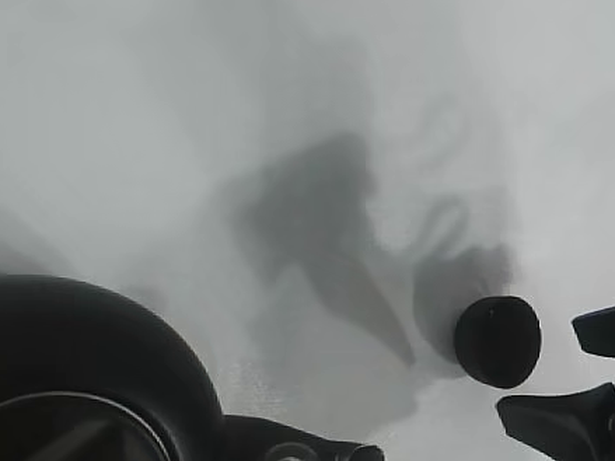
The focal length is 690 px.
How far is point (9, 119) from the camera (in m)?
0.272
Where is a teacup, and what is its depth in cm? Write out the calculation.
Location: (498, 341)
Opposite edges: (497, 296), (497, 387)
Size in pixels = 387 - 296 = 91 px
Actual size ≈ 5.0 cm
Depth = focal length · actual size / size in pixels = 690 · 5.0 / 91 = 37.9 cm
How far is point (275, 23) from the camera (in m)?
0.333
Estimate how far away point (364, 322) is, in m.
0.363
